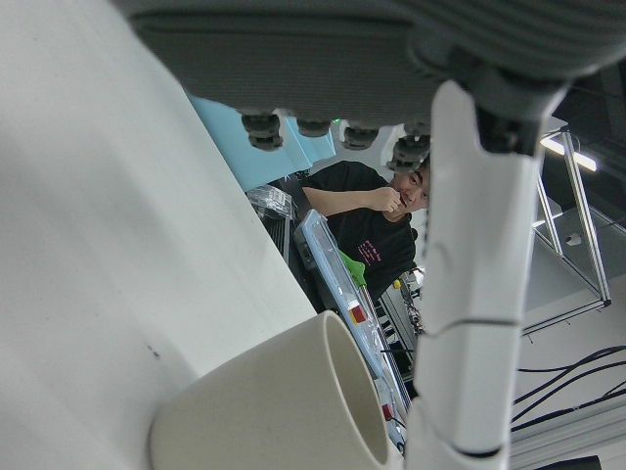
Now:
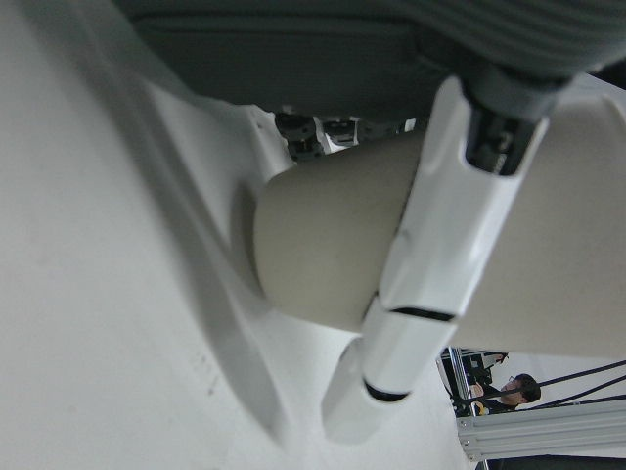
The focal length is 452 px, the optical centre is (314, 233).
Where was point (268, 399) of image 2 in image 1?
out of view
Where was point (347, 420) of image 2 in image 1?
out of view
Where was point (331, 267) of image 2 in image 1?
out of view
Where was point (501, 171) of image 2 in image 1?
moved
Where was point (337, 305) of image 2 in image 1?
out of view
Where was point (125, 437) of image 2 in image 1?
out of view
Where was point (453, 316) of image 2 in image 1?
on the gripper
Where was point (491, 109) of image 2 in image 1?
on the gripper
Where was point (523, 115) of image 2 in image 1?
on the gripper
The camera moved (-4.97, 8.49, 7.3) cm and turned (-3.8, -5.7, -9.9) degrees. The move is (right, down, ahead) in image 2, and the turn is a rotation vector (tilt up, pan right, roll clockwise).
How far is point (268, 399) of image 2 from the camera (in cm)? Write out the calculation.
In image 1: out of view, so can't triangulate
Depth by eye ≈ 15.4 cm
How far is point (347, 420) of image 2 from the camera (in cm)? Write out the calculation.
In image 1: out of view, so can't triangulate
Depth by eye ≈ 11.8 cm
